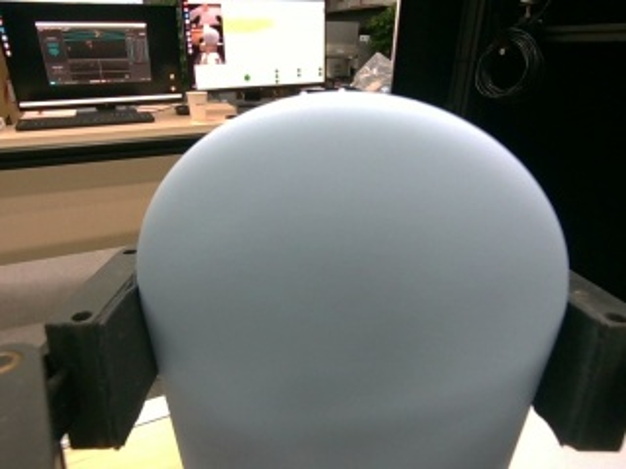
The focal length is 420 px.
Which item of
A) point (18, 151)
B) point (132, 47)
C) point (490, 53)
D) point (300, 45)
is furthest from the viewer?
point (300, 45)

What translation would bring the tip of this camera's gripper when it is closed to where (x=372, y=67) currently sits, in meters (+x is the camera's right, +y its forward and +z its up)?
(0.284, 1.970, 0.824)

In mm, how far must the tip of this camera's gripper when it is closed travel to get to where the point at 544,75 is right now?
1251

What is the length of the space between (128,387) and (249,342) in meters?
0.025

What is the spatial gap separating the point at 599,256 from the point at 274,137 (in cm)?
127.1

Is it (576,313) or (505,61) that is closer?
(576,313)

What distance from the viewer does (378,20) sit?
4.856m

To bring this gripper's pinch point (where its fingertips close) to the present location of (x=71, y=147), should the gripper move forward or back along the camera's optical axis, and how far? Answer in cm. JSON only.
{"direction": "forward", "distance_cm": 76.7}

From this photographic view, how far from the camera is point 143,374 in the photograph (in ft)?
0.261

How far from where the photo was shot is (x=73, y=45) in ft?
4.963

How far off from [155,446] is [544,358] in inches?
16.90

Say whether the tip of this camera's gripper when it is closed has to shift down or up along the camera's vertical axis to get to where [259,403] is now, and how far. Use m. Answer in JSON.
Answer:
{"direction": "down", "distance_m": 0.022}

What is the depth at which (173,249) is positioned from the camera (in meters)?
0.070

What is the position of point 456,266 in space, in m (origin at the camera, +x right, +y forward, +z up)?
(0.022, 0.067, -0.005)

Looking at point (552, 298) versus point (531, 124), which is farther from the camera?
point (531, 124)

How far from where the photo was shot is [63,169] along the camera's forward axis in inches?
54.05

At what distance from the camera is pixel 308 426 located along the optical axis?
72 millimetres

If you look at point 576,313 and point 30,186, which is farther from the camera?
point 30,186

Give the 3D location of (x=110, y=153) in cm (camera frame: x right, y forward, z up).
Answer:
(-45.9, 93.0, 18.4)

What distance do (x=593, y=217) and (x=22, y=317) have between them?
2.042 metres

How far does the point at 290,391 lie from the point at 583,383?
50 mm

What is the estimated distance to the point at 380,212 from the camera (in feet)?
0.214

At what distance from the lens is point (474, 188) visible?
2.66 inches

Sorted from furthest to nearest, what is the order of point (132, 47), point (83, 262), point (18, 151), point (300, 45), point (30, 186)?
1. point (83, 262)
2. point (300, 45)
3. point (132, 47)
4. point (30, 186)
5. point (18, 151)

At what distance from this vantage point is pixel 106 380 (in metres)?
0.068

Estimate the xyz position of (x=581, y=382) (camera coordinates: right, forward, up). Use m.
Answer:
(0.046, 0.075, -0.025)

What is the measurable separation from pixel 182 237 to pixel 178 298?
0.035 ft
